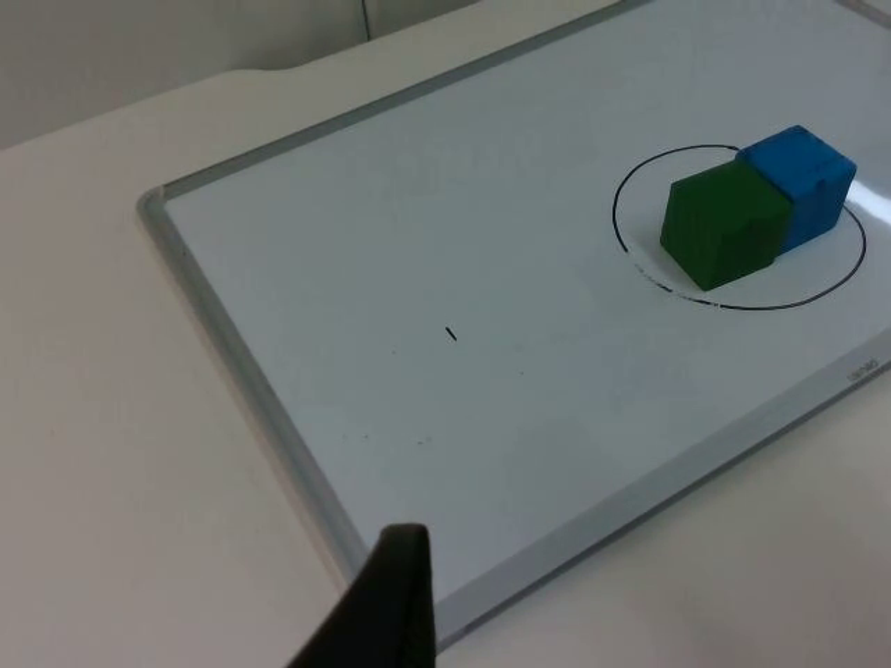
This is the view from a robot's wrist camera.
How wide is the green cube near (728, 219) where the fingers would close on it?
roughly 7.4 cm

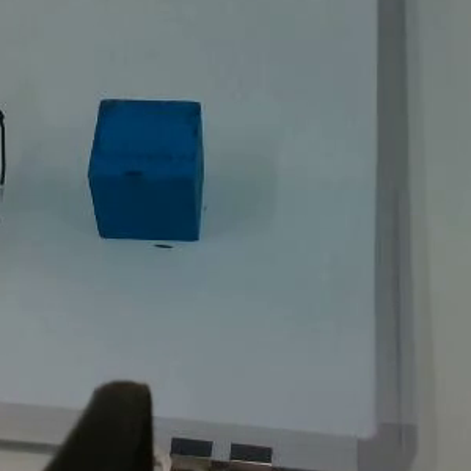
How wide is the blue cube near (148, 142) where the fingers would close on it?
roughly 5.0 cm

